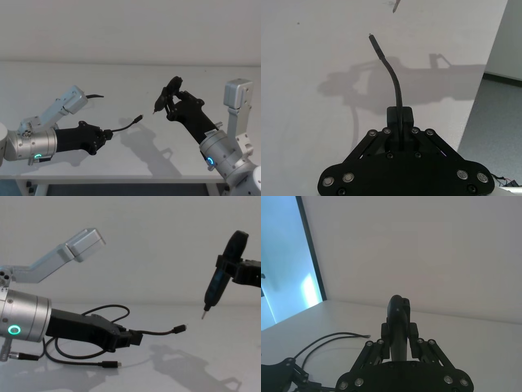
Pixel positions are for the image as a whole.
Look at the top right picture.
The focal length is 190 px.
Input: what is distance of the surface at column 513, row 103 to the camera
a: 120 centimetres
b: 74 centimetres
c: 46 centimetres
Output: a: 120 centimetres
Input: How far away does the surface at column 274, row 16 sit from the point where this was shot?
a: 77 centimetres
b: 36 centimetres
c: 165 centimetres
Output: b: 36 centimetres
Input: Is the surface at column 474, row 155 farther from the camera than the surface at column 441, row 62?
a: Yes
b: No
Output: a: Yes
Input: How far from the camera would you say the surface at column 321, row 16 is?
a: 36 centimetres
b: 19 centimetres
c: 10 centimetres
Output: a: 36 centimetres
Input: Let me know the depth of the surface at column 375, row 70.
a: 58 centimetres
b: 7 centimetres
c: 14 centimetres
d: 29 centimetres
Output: d: 29 centimetres
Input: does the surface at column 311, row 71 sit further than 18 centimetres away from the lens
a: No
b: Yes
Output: b: Yes
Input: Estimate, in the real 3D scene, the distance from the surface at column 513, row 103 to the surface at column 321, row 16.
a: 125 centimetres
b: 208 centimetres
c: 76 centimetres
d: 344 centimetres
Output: a: 125 centimetres
